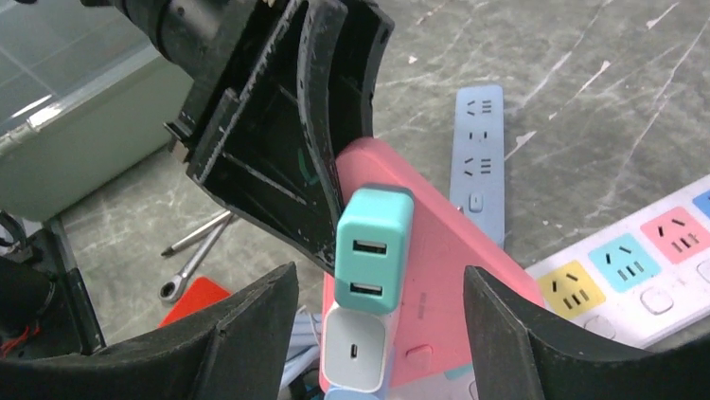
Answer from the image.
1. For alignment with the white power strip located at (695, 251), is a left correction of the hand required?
nope
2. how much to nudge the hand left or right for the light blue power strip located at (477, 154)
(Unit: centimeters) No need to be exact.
7 cm right
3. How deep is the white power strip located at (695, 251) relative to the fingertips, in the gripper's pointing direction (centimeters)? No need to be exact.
8 cm
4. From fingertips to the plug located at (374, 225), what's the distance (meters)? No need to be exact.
0.02 m
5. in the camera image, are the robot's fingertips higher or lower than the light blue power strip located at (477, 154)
lower
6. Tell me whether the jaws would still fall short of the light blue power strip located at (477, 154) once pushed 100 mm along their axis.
yep
